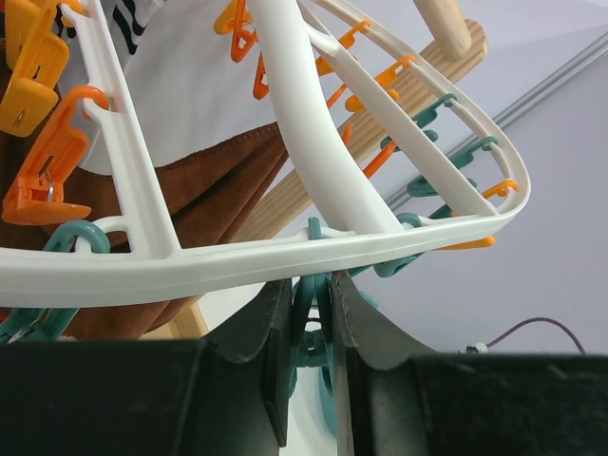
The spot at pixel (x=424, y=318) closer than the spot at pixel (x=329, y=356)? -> no
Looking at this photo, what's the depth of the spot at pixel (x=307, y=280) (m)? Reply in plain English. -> The spot at pixel (x=307, y=280) is at a depth of 0.122 m.
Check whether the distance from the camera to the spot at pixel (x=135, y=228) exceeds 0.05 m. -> yes
